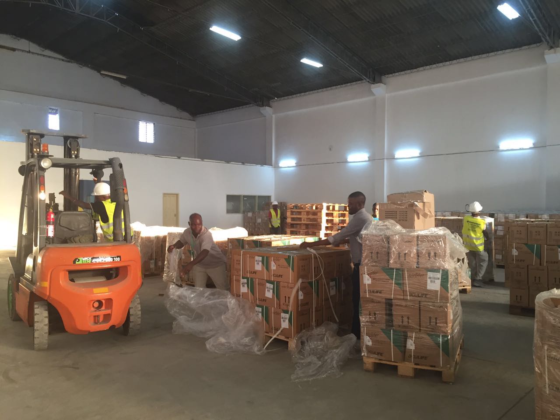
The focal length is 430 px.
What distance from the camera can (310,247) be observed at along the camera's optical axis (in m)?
5.83

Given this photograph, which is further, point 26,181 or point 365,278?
point 26,181

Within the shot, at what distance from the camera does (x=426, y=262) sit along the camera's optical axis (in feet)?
13.8

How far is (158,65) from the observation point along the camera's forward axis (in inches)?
745

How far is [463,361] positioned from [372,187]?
513 inches

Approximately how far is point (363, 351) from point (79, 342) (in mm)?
3497

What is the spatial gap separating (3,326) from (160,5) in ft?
37.5

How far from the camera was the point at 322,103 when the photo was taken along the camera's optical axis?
18.9 meters

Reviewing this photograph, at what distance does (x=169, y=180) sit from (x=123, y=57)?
245 inches

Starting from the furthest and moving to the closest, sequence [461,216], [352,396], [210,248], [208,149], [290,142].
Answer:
[208,149] > [290,142] > [461,216] > [210,248] > [352,396]

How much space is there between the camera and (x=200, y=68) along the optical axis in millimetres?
18750

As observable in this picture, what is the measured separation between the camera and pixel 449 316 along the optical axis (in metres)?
4.12

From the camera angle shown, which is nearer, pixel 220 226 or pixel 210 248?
pixel 210 248

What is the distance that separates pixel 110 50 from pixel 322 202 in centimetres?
1119

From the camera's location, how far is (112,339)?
5465 mm

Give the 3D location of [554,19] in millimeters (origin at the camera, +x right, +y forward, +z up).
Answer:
(7605, 11828, 5290)

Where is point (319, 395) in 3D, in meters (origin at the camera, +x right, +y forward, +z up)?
(0.36, 3.84, -1.67)

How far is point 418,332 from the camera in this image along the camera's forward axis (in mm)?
4195

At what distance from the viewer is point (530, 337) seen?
18.3 ft

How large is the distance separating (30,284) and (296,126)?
53.4 feet

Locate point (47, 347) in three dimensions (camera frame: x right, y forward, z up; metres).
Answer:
(-2.77, 5.10, -1.64)

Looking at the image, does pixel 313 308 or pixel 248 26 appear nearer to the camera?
pixel 313 308

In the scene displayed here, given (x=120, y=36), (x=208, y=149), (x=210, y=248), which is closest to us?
(x=210, y=248)
